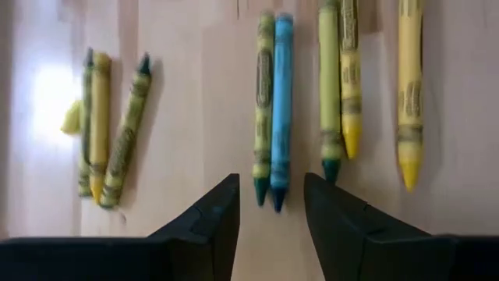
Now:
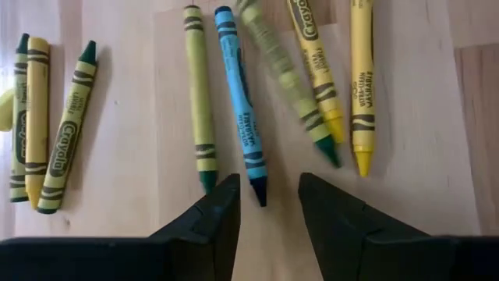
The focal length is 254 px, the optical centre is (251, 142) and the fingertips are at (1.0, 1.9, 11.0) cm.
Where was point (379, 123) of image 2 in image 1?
[428, 134]
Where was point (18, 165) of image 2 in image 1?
[84, 165]
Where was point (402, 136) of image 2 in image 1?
[453, 147]
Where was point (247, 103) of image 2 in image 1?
[288, 114]
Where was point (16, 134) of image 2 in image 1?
[84, 138]
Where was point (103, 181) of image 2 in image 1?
[155, 182]
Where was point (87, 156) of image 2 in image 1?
[142, 160]
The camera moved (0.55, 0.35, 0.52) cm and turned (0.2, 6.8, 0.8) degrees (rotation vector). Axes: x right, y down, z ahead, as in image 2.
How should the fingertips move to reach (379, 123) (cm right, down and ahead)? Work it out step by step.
Match in image 1: (428, 134)
Lens distortion: small
Without the rotation = (428, 134) rotated by (-0.2, -6.8, -0.8) degrees = (386, 133)
Shift in y = 133 - 123 = 10 px
Pixels from centre = 133 - 142 = -9 px
Depth = (focal length * move down - pixels from centre * move ahead) / shift = (254 * 0.35 - (-9) * 0.52) / 10 = (88.9 - (-4.68)) / 10 = 93.58 / 10 = 9.4 cm
Right of the camera = (x - centre x) * depth / focal length = (379 - 251) * 9.4 / 254 = 4.7 cm
Down from the camera = (y - centre y) * depth / focal length = (123 - 142) * 9.4 / 254 = -0.7 cm
Offset = (right, down, depth) - fingertips = (4.7, -0.7, 9.4) - (1.0, 1.9, 11.0) = (3.7, -2.6, -1.6) cm
Would closing now pinch that exact spot? no
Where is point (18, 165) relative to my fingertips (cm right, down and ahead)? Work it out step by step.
Match in image 1: (84, 165)
Lens distortion: small
Without the rotation = (84, 165) rotated by (-0.2, -6.8, -0.8) degrees = (37, 171)
Shift in x = 37 - 18 = 19 px
Pixels from centre = 37 - 251 = -214 px
Depth = (focal length * move right - pixels from centre * move ahead) / shift = (254 * 0.55 - (-214) * 0.52) / 19 = (139.7 - (-111.28)) / 19 = 250.98 / 19 = 13.2 cm
Right of the camera ≈ -12.3 cm
Down from the camera ≈ 1.2 cm
Offset = (right, down, depth) - fingertips = (-12.3, 1.2, 13.2) - (1.0, 1.9, 11.0) = (-13.3, -0.7, 2.2) cm
Would closing now pinch that exact spot? no
